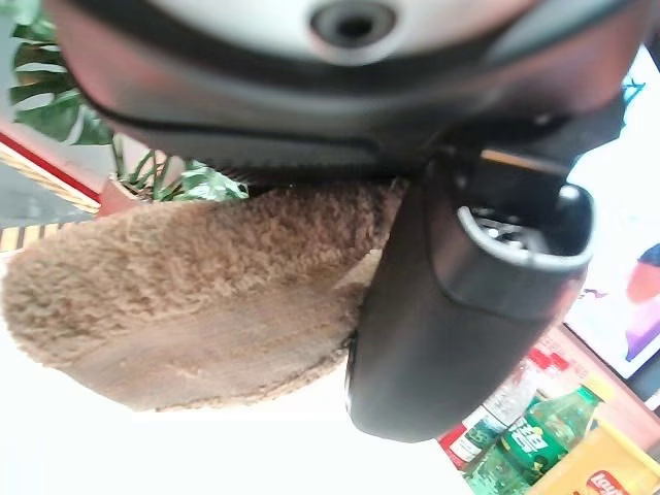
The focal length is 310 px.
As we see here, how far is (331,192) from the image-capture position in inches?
3.08

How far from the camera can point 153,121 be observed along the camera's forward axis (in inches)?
2.15

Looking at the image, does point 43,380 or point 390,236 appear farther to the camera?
point 43,380

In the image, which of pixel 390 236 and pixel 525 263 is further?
pixel 390 236

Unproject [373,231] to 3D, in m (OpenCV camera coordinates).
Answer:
(0.007, -0.008, 0.078)

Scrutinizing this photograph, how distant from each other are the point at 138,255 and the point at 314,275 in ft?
0.150

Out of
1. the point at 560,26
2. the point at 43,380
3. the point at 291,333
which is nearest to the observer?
the point at 560,26

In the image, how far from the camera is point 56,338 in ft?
0.274

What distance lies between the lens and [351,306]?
8.6 centimetres

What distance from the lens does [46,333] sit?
0.082m

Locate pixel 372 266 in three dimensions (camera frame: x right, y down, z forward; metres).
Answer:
(0.007, 0.001, 0.081)

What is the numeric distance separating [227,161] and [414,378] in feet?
0.212

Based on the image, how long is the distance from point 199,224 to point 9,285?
0.052 meters

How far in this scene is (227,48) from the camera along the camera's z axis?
44 mm

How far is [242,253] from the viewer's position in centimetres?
7.9

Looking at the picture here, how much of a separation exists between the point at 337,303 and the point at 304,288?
0.010m

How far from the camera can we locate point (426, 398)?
0.076 metres

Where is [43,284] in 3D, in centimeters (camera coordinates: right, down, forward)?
(-7.9, 0.6, 8.1)

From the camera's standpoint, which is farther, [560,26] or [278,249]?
[278,249]

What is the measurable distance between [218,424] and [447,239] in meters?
0.278

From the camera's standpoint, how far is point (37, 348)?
0.082 meters

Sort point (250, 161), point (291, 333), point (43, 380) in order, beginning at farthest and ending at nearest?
point (43, 380)
point (291, 333)
point (250, 161)
